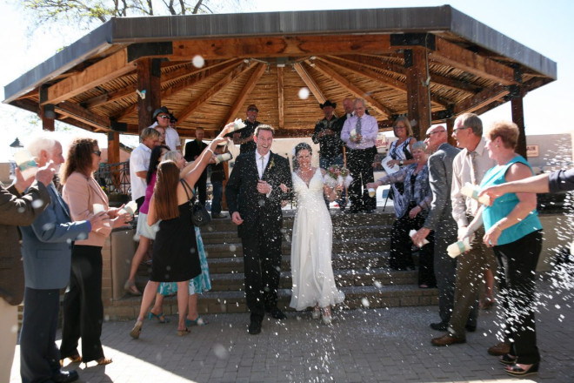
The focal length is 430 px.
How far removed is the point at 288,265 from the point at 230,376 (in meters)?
2.84

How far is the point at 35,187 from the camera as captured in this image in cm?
289

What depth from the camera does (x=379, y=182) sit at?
6.29m

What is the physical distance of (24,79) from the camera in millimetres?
8344

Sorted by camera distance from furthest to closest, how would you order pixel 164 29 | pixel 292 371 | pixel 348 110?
1. pixel 348 110
2. pixel 164 29
3. pixel 292 371

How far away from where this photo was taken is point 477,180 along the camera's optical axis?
4.04 m

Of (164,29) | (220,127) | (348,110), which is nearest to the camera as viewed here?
(164,29)

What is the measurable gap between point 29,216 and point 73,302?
1.47 meters

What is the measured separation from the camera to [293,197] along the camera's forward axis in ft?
17.1

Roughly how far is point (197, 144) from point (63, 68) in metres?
2.73

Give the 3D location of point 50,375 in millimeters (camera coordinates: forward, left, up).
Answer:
(3291, 1820, -1412)

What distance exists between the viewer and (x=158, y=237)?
452cm

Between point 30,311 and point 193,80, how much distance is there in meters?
7.74

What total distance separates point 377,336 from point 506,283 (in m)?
1.42

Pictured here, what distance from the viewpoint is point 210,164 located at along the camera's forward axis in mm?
8984

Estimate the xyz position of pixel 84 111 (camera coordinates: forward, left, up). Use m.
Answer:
(10.57, 4.99, 1.96)

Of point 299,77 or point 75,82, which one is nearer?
point 75,82

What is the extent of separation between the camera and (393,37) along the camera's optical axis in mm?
6914

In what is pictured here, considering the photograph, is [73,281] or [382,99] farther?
[382,99]

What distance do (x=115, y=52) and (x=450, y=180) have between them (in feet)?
19.8

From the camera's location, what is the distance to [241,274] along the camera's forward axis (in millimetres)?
6078

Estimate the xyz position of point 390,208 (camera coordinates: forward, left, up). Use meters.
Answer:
(9.27, -2.23, -0.37)

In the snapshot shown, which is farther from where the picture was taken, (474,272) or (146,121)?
(146,121)
